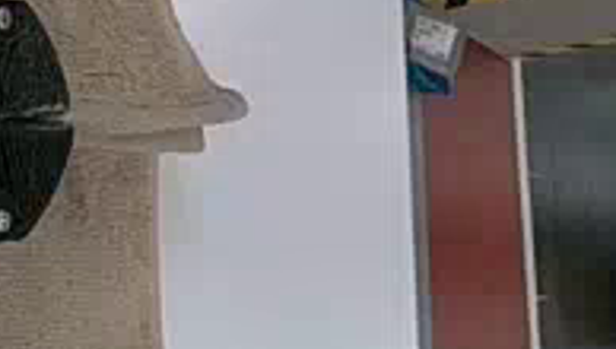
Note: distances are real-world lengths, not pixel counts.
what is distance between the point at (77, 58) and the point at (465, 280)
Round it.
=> 231 centimetres.
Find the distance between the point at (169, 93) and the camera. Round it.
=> 27 centimetres.
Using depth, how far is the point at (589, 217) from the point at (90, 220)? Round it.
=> 386 centimetres.
